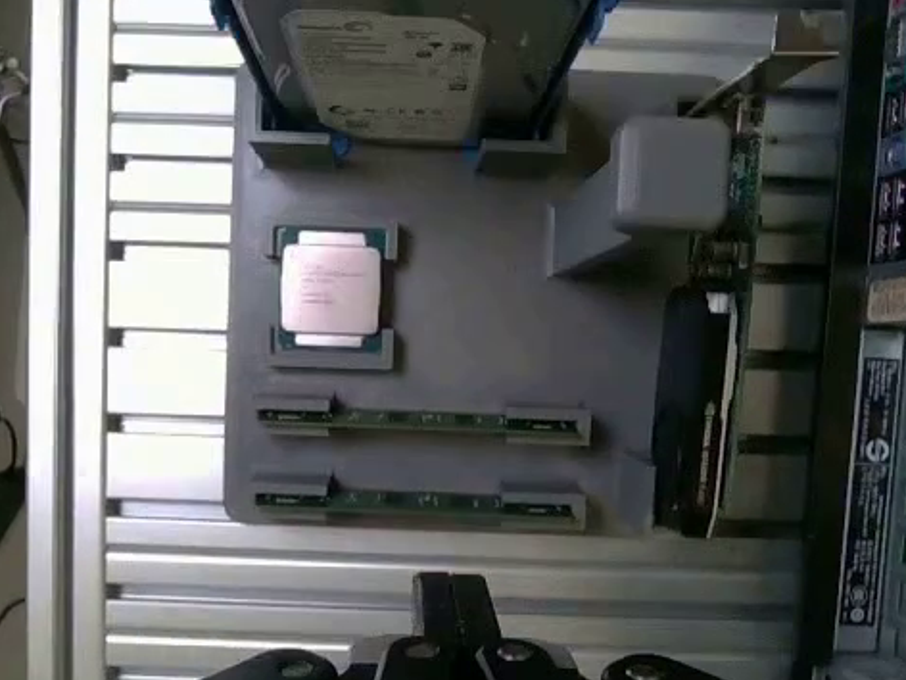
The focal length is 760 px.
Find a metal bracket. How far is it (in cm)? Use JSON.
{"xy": [782, 58], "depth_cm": 21.6}
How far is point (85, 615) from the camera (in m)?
0.36
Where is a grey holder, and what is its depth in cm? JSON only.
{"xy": [430, 287], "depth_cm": 33.8}
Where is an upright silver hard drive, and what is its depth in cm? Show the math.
Pixel: (415, 41)
Endpoints: (256, 43), (565, 50)
Size in pixels = sqrt((565 - 256)^2 + (50 - 43)^2) = 309 px
Physical size ≈ 9.6 cm
Depth = focal length * physical size / size in pixels = 760 * 9.6 / 309 = 23.6 cm
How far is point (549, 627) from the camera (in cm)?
35.2
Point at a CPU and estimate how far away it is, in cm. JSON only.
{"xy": [336, 283], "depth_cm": 32.5}
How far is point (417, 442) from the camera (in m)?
0.34
